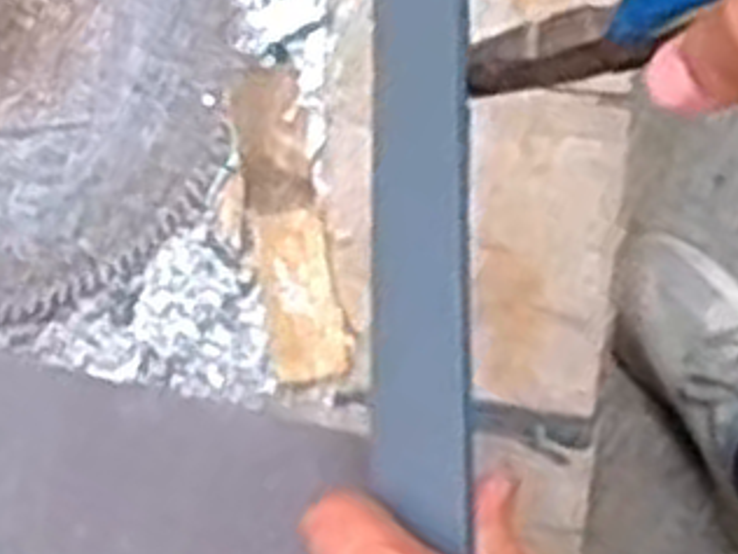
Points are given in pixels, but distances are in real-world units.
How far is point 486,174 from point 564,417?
105 millimetres

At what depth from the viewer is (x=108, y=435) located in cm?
64.4

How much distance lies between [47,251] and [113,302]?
36 millimetres

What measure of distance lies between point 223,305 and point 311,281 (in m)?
0.039

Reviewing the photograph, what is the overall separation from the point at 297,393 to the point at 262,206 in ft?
0.263

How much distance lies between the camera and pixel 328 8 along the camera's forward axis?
2.469 feet

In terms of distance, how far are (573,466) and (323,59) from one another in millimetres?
199

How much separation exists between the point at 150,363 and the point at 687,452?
2.626 ft

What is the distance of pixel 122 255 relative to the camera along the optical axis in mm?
742

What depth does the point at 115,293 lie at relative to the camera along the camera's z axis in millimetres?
741

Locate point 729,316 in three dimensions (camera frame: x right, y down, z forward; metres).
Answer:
(0.285, 0.031, 1.408)

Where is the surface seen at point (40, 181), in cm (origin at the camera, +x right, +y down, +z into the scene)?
(-14.0, -4.1, 74.3)

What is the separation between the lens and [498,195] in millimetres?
735

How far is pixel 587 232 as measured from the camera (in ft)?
2.401

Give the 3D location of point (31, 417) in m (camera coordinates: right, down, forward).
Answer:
(-0.124, 0.051, 0.642)

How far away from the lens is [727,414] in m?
1.343

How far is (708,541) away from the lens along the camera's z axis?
1.441 meters

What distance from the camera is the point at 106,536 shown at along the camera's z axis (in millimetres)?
636
